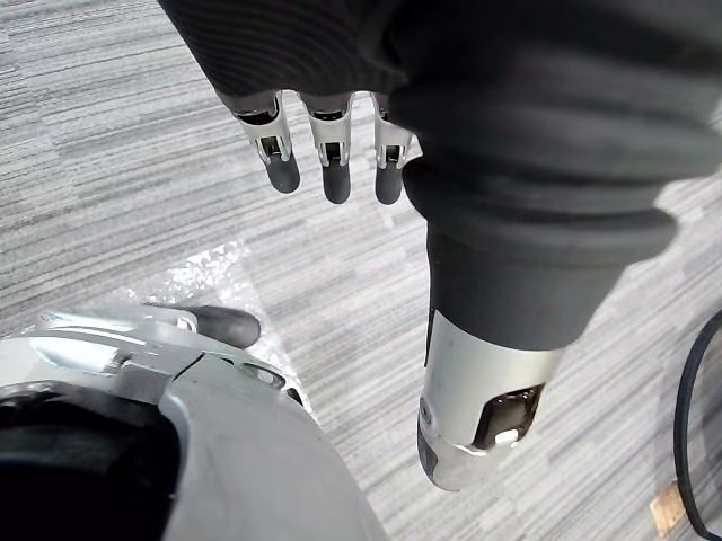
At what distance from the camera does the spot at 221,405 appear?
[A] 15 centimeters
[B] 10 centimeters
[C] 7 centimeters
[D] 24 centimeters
A
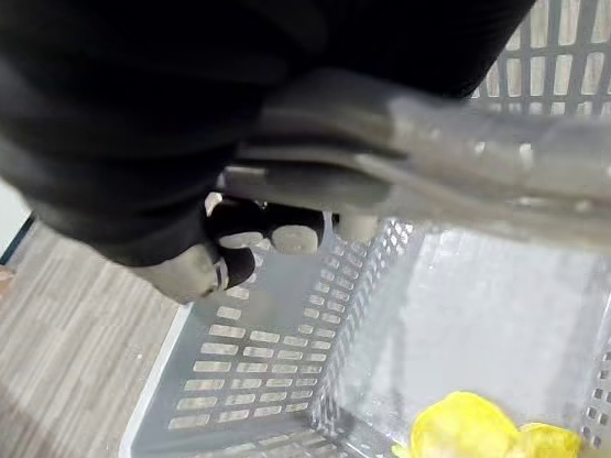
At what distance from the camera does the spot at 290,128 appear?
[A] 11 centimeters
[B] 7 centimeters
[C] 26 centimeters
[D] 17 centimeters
B
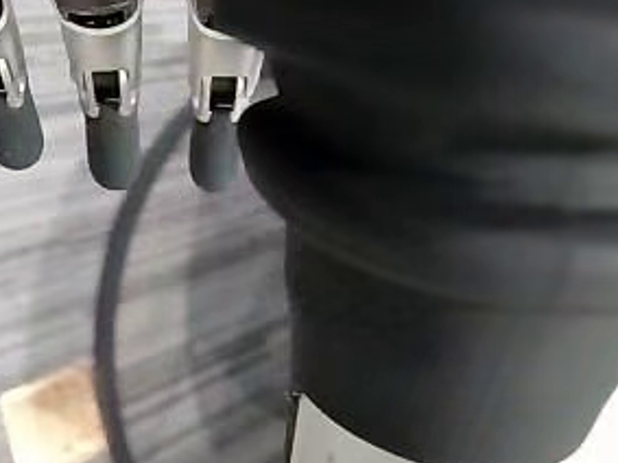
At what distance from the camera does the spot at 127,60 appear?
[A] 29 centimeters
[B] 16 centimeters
B
